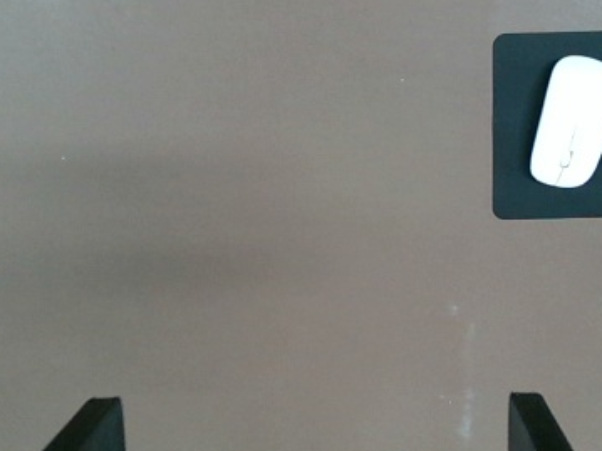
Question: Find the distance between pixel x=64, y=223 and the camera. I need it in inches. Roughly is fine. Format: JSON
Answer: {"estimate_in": 24}

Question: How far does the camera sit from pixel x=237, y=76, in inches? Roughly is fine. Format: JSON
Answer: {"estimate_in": 22}

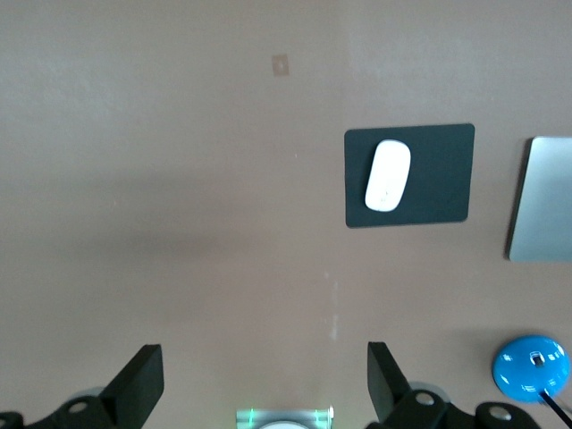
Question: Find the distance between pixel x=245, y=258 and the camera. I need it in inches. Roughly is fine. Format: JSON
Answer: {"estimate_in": 24}

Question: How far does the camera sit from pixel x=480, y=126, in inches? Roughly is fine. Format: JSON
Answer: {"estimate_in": 22}

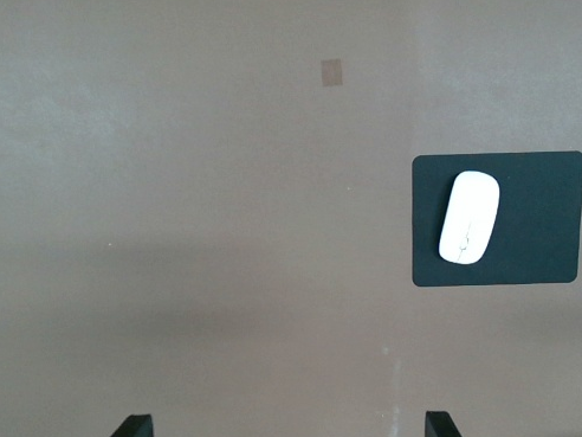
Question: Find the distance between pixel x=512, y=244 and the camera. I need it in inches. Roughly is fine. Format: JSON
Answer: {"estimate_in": 22}

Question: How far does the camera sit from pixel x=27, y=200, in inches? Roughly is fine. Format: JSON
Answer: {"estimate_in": 24}

